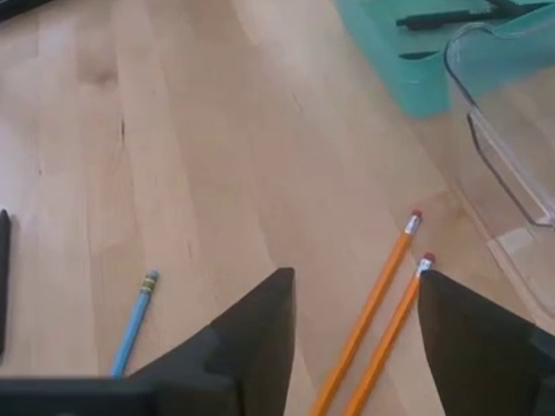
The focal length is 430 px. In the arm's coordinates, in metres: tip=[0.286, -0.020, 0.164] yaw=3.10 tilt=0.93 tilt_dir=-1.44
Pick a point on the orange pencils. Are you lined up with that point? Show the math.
Orange pencils: pixel (352, 341)
Where the gripper would land, going straight down: (405, 406)
Error right in the image ~ -0.029 m
Error up in the image ~ 0.039 m
Image right, in the arm's axes = (cos(yaw), sin(yaw)) = (cos(3.10), sin(3.10)) = (-0.999, 0.042)
Image up, in the arm's axes = (-sin(yaw), cos(yaw)) = (-0.042, -0.999)
Move = error right * image right + error up * image up = -0.029 * (-0.999, 0.042) + 0.039 * (-0.042, -0.999) = (0.027, -0.040) m
New position = tip + move = (0.286, -0.020) + (0.027, -0.040) = (0.313, -0.060) m
Length of the move = sqrt(0.027**2 + (-0.040)**2) = 0.048 m
Lined up (within 0.02 m)? 0.048 >= 0.02, so no
